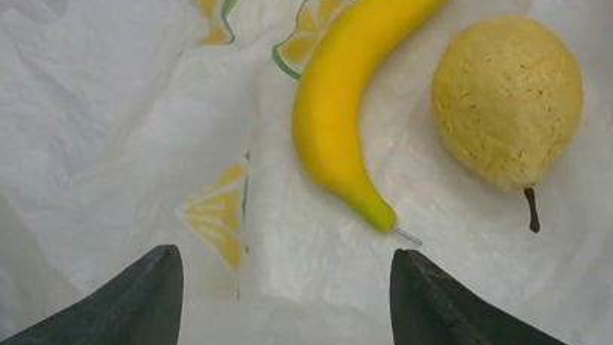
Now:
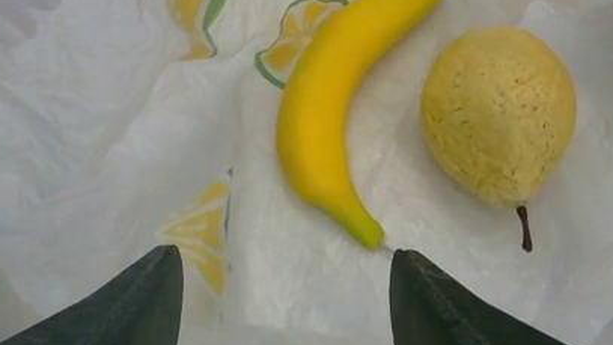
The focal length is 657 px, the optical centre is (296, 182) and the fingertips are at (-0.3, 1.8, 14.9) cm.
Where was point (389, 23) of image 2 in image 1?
[401, 15]
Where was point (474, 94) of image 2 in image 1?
[481, 79]
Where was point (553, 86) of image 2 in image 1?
[559, 71]
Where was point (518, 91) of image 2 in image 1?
[524, 75]
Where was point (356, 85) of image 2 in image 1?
[369, 75]
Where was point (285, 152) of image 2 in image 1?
[300, 140]
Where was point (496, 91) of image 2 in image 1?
[502, 76]
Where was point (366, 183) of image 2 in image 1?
[379, 169]
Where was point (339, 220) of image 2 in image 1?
[354, 205]
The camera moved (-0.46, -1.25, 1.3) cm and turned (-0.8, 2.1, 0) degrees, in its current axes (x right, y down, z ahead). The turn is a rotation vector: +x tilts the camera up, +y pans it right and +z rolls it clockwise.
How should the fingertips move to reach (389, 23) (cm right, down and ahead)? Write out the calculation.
In image 1: (401, 15)
Lens distortion: small
Without the rotation = (401, 15) rotated by (0.8, -2.1, 0) degrees = (377, 6)
Disparity in y = 6 − 23 = -17 px
Pixels from centre = 6 − 182 = -176 px
Depth = (focal length × move down − pixels from centre × move ahead) ÷ disparity = (657 × (-1.25) − (-176) × 1.3) ÷ (-17) = (-821.25 − (-228.8)) ÷ (-17) = -592.45 ÷ (-17) = 34.9 cm
Right of the camera = (x − centre x) × depth ÷ focal length = (389 − 296) × 34.9 ÷ 657 = 4.9 cm
Down from the camera = (y − centre y) × depth ÷ focal length = (23 − 182) × 34.9 ÷ 657 = -8.4 cm
From the fingertips = (right, down, depth) − fingertips = (4.9, -8.4, 34.9) − (-0.3, 1.8, 14.9) = (5.2, -10.2, 20.0) cm
Between the fingers? no
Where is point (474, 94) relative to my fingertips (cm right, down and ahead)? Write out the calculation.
In image 1: (481, 79)
Lens distortion: small
Without the rotation = (481, 79) rotated by (0.8, -2.1, 0) degrees = (456, 71)
Disparity in y = 71 − 94 = -23 px
Pixels from centre = 71 − 182 = -111 px
Depth = (focal length × move down − pixels from centre × move ahead) ÷ disparity = (657 × (-1.25) − (-111) × 1.3) ÷ (-23) = (-821.25 − (-144.3)) ÷ (-23) = -676.95 ÷ (-23) = 29.4 cm
Right of the camera = (x − centre x) × depth ÷ focal length = (474 − 296) × 29.4 ÷ 657 = 8.0 cm
Down from the camera = (y − centre y) × depth ÷ focal length = (94 − 182) × 29.4 ÷ 657 = -3.9 cm
From the fingertips = (right, down, depth) − fingertips = (8.0, -3.9, 29.4) − (-0.3, 1.8, 14.9) = (8.3, -5.7, 14.5) cm
Between the fingers? no
